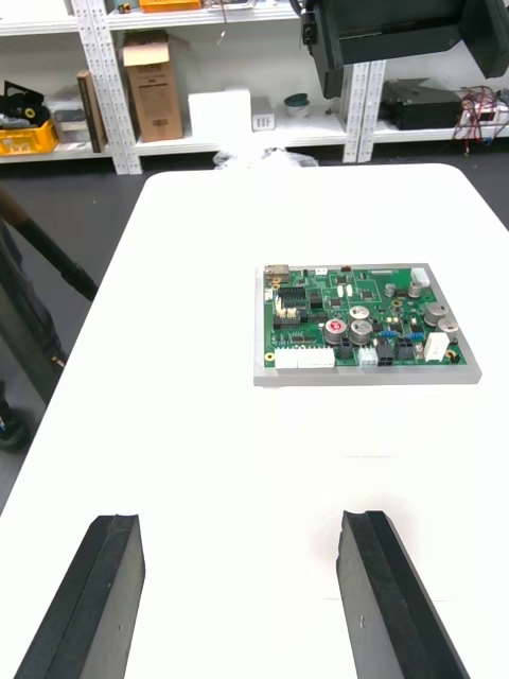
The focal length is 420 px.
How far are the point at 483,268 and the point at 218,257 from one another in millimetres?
437

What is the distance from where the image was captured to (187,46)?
2.307m

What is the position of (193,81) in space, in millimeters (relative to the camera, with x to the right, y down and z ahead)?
(-338, -1515, 2430)

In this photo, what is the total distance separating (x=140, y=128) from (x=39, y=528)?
243.9 centimetres

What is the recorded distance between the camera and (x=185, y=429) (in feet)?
1.626

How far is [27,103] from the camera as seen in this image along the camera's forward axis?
90.36 inches

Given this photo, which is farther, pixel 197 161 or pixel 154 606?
pixel 197 161

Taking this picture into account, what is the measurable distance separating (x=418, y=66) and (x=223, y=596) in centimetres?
299.8

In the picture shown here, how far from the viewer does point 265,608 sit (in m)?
0.364

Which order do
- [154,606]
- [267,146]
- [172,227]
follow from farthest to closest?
[267,146] > [172,227] > [154,606]

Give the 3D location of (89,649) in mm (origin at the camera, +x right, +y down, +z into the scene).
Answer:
(-28, 54, 71)

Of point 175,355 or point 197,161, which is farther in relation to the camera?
point 197,161

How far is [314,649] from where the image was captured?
0.341 meters

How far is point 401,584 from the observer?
0.088 metres

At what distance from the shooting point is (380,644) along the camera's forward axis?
79 mm

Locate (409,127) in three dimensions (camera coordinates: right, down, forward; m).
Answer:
(0.905, -1.200, 2.352)

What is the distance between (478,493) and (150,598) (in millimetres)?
336

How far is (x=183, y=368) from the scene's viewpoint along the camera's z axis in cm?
56.2

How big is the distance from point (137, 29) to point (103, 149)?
628mm

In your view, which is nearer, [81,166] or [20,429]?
[20,429]

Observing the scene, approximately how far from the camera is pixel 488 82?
2547 mm

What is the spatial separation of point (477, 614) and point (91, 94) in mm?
2608

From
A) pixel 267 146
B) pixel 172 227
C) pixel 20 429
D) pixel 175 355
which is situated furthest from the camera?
pixel 267 146
